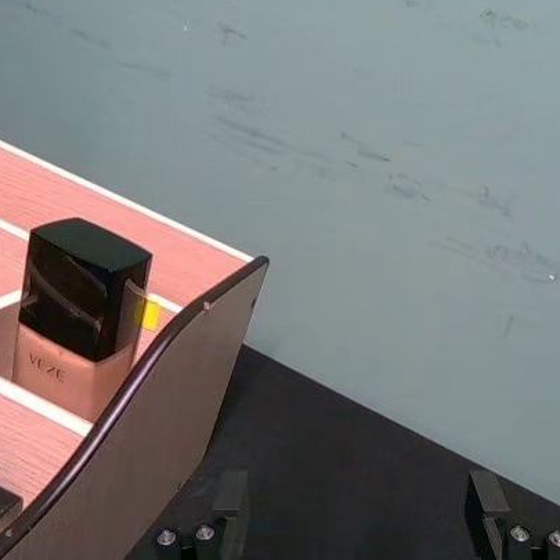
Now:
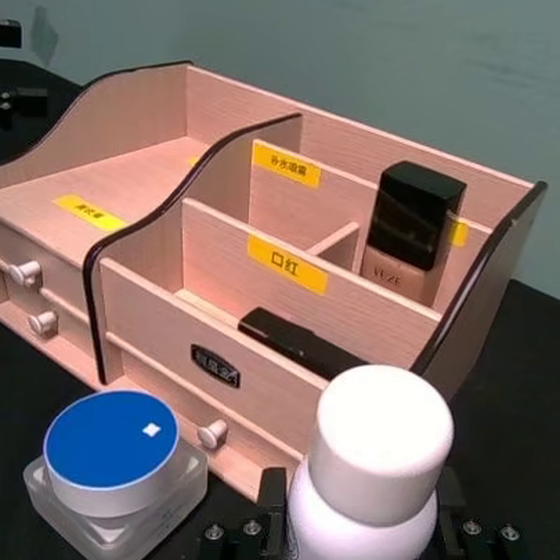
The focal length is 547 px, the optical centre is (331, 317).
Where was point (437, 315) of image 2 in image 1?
[85, 428]
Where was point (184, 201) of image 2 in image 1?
out of view
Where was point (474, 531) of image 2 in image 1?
on the gripper
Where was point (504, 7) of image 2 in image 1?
[252, 68]
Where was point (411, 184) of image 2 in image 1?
[66, 249]
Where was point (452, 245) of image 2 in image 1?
[142, 327]
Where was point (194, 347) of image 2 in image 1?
out of view
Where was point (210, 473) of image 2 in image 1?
out of view
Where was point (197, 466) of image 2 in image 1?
out of view
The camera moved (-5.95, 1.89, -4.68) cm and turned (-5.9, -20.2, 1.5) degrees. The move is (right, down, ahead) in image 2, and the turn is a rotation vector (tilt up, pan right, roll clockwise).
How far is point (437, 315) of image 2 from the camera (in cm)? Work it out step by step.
In image 1: (85, 428)
Lens distortion: small
Without the rotation = (85, 428) rotated by (5.9, 20.2, -1.5) degrees = (297, 366)
Shift in x = 297 - 437 = -140 px
Pixels from centre = 297 - 331 = -34 px
Depth = (focal length × move right - pixels from centre × move ahead) / shift = (547 × (-5.95) - (-34) × (-4.68)) / (-140) = (-3254.65 - 159.12) / (-140) = -3413.77 / (-140) = 24.4 cm
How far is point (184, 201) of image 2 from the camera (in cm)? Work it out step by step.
In image 1: out of view, so can't triangulate
Depth by eye ≈ 29.8 cm
